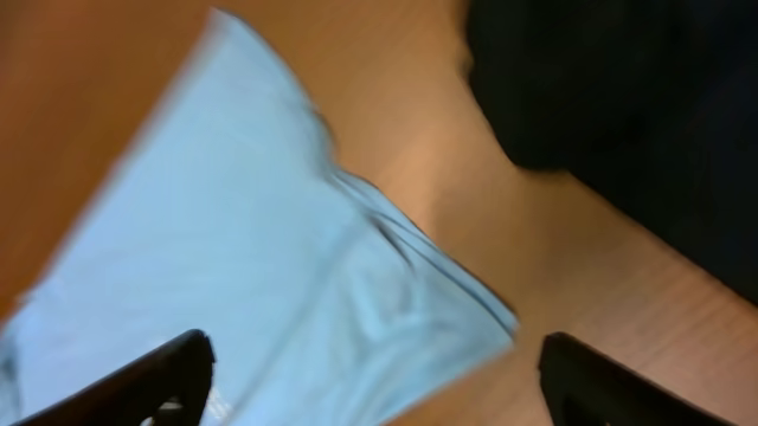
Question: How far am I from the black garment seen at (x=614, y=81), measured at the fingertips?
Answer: 20.3cm.

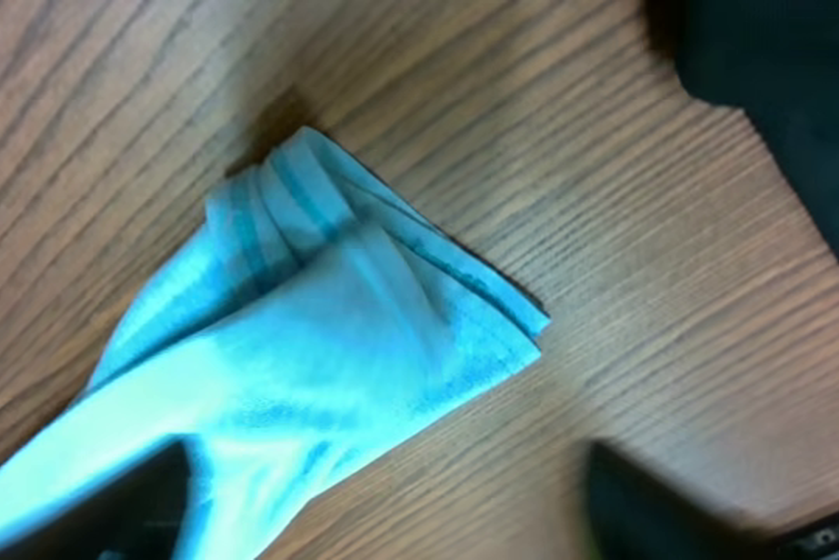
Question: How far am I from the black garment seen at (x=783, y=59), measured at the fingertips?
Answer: 15.2cm.

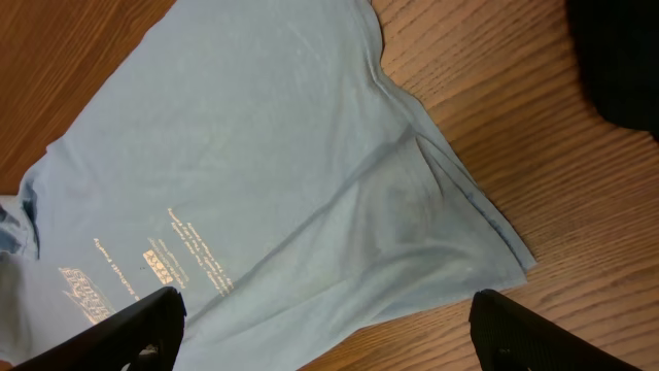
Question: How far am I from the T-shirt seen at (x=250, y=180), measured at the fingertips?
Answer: 21.5cm.

